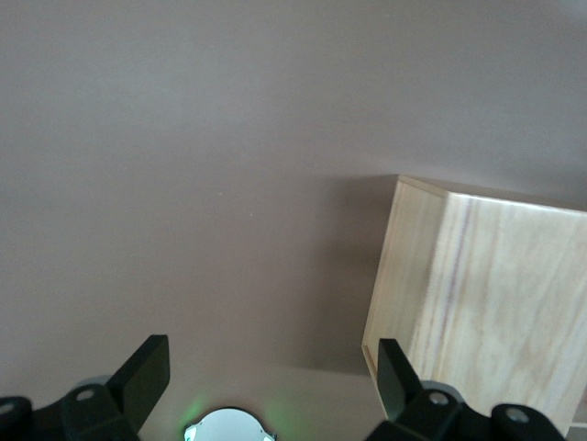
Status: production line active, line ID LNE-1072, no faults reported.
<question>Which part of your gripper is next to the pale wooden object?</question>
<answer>The black finger on the right is next to the pale wooden object.</answer>
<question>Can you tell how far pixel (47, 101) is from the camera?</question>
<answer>Roughly 59.6 centimetres.</answer>
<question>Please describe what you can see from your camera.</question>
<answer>A pale wooden box-like object sits at the right against a plain greyish-beige surface. Two black gripper fingers reach in from the bottom corners, and between them is a rounded white object with a faint green glow around it.</answer>
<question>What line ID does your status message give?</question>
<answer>LNE-1072</answer>
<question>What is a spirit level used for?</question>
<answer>A spirit level is used to check whether a surface is perfectly horizontal or vertical.</answer>
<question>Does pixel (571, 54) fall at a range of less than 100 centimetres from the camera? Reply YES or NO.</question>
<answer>YES.</answer>
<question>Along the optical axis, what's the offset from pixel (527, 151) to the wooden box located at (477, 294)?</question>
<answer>Roughly -17.0 centimetres.</answer>
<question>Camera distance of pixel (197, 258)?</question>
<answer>Roughly 66.2 centimetres.</answer>
